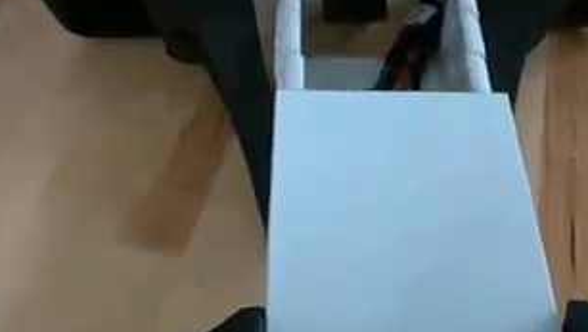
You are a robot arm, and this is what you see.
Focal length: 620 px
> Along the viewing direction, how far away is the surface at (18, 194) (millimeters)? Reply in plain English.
178 mm, roughly.
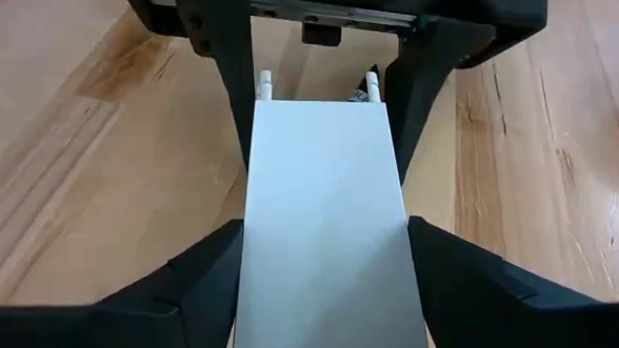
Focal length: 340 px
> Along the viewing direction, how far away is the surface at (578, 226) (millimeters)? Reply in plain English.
146 mm, roughly.
